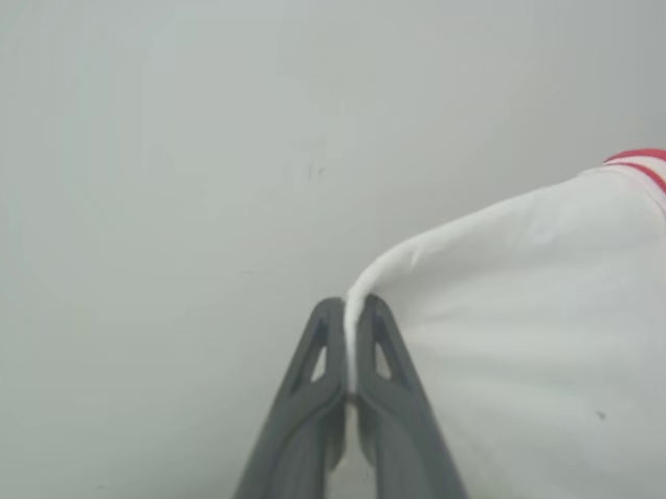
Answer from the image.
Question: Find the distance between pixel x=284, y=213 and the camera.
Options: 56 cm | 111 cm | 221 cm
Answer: 56 cm

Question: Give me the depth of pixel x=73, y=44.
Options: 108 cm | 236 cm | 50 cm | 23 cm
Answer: 50 cm

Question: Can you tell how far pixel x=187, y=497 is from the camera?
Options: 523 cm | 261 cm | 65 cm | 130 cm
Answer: 65 cm

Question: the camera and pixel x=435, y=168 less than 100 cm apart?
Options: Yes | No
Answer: Yes

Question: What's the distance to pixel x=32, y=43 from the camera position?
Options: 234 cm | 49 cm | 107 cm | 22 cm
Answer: 49 cm

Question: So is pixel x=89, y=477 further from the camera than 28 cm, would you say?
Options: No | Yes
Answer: Yes

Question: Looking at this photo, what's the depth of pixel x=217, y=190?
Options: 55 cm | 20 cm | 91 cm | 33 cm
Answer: 55 cm

